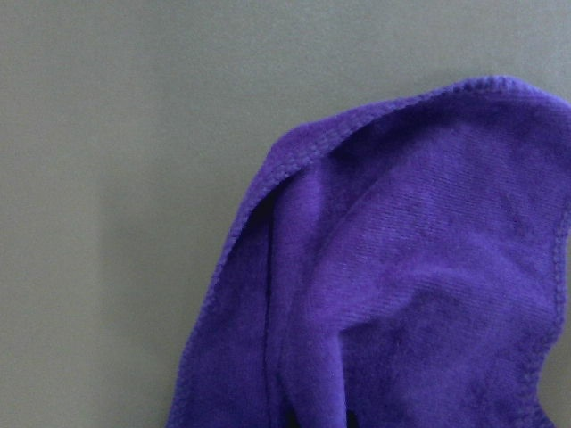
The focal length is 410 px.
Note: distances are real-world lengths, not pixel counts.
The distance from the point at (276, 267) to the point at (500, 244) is 8.5 cm.
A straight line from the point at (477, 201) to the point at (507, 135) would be 2.8 cm long.
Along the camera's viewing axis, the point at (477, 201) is 15.5 cm out.
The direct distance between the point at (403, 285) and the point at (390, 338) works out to 2.0 cm.
